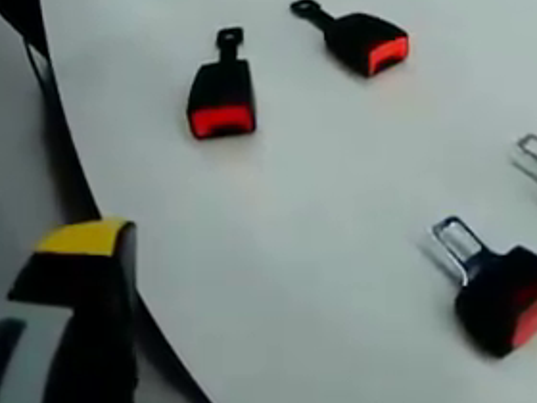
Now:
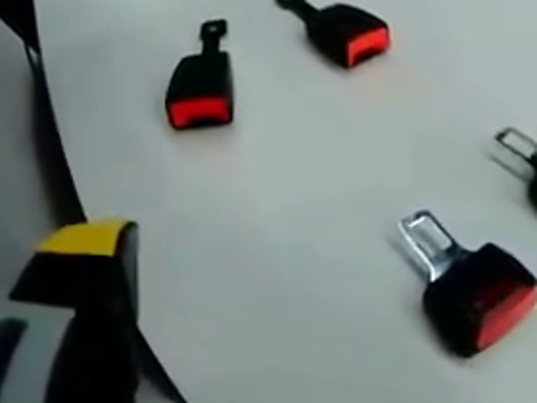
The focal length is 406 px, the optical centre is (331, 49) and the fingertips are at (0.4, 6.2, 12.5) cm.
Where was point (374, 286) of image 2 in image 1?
[402, 291]
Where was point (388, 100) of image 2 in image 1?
[408, 109]
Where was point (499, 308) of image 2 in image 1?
[532, 308]
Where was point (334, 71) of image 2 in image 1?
[354, 80]
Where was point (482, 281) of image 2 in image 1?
[514, 283]
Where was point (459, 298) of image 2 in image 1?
[491, 300]
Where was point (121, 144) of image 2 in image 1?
[140, 152]
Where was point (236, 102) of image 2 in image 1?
[258, 111]
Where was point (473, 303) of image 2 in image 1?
[507, 305]
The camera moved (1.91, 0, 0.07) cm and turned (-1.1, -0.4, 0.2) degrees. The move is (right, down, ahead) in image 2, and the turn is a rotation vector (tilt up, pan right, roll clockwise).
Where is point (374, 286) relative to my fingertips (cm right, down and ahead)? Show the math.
In image 1: (402, 291)
Lens distortion: too large to triangulate
Depth: about 19.3 cm
Right of the camera: about 2.3 cm
Down from the camera: about 12.9 cm
Offset = (right, down, depth) - fingertips = (2.3, 12.9, 19.3) - (0.4, 6.2, 12.5) = (1.9, 6.7, 6.8) cm
If I closed now, would that point be between the fingertips? no
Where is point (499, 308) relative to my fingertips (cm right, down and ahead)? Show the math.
In image 1: (532, 308)
Lens distortion: too large to triangulate
Depth: about 15.0 cm
Right of the camera: about 7.8 cm
Down from the camera: about 12.1 cm
Offset = (right, down, depth) - fingertips = (7.8, 12.1, 15.0) - (0.4, 6.2, 12.5) = (7.4, 5.9, 2.5) cm
If I closed now, would that point be between the fingertips? no
